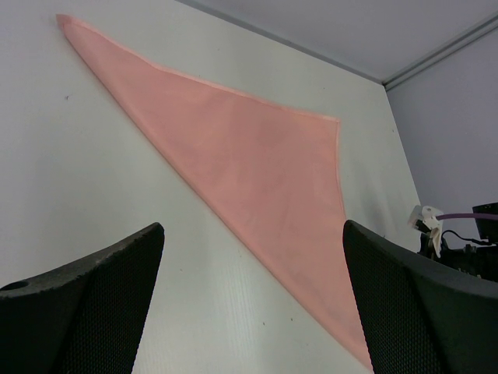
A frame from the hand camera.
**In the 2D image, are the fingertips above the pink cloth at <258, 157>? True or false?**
false

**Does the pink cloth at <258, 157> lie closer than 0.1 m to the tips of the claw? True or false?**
false

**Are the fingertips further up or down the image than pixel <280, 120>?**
down

